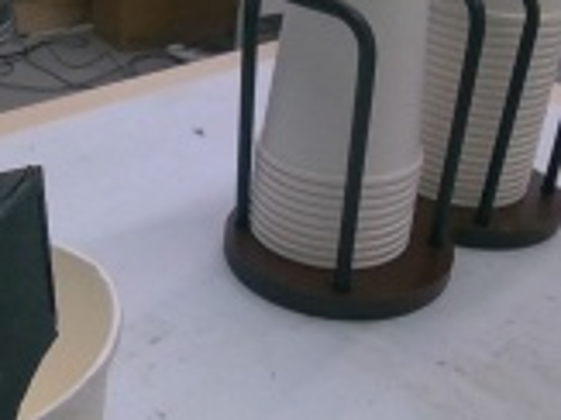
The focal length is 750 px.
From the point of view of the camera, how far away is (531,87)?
364 millimetres

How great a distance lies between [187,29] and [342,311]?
2.612 m

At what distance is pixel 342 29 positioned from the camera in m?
0.284

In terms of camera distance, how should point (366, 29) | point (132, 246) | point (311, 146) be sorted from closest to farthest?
1. point (366, 29)
2. point (311, 146)
3. point (132, 246)

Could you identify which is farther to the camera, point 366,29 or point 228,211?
point 228,211

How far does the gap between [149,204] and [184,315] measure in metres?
0.096

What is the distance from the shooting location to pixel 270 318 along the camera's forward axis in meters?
0.313

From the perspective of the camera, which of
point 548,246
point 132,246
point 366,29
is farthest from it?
point 548,246

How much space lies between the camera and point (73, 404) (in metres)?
0.139

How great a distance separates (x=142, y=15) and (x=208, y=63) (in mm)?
2174

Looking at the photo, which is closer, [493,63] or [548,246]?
[493,63]

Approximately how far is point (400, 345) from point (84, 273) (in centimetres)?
16.4

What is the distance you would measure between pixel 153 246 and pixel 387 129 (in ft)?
0.410

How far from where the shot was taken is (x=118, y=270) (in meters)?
0.333

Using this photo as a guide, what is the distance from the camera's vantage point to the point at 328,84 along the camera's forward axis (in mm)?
294

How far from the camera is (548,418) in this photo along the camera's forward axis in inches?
10.81

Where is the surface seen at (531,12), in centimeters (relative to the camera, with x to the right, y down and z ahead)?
(10.7, -8.5, 32.5)

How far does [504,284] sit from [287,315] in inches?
4.26

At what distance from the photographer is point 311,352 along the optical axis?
11.64 inches

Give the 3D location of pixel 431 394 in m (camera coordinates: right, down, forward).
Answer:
(0.056, 0.069, 0.281)

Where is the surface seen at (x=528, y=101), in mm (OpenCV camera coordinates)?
(120, -53, 367)

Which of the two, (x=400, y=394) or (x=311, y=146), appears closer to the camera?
(x=400, y=394)

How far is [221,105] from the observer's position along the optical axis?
1.710 ft
